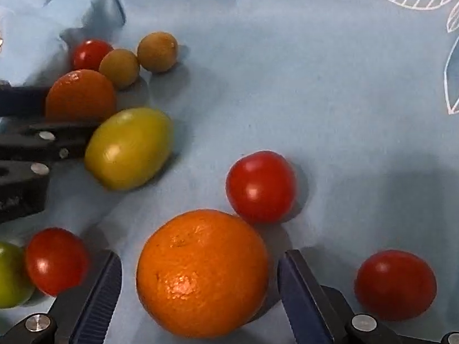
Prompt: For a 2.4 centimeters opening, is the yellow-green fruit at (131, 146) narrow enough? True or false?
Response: False.

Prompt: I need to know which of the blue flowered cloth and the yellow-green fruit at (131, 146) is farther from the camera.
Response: The blue flowered cloth.

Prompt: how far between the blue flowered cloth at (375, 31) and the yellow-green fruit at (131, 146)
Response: 15.9 centimeters.

